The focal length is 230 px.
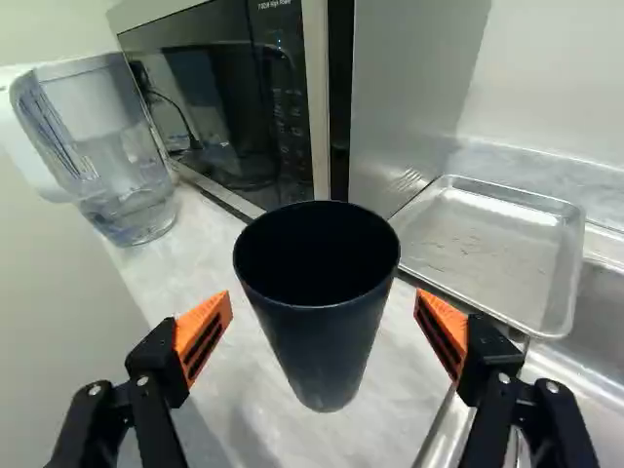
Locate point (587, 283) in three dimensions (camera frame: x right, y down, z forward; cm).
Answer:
(40.2, 5.8, 34.0)

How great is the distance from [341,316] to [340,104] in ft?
0.560

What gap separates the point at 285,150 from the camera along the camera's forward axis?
24.2cm

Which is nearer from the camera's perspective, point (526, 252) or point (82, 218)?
point (526, 252)

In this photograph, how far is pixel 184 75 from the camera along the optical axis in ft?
1.016

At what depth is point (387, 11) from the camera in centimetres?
18.1

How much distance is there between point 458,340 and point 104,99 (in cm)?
44.7

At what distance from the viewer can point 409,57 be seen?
0.229 meters

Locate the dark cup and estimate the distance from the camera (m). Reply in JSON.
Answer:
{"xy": [327, 336], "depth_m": 0.109}

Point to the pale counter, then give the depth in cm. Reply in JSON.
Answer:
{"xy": [210, 258], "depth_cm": 37.1}

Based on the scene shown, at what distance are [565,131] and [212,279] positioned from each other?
630 millimetres

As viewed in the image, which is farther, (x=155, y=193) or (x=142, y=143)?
(x=155, y=193)

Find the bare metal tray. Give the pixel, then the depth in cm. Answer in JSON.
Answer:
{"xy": [487, 255], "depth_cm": 33.9}

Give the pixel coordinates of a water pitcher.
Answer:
(117, 166)

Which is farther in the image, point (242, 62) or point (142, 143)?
point (142, 143)

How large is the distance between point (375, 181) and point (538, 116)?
0.368 metres

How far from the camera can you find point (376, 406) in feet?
0.689

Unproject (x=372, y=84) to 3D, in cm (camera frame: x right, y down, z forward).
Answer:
(4.5, -14.3, 20.5)

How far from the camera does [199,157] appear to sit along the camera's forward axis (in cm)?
42.0

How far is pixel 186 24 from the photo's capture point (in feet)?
0.816

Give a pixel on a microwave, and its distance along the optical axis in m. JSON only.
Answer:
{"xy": [234, 97], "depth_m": 0.260}

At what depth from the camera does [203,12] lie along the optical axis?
0.724 ft
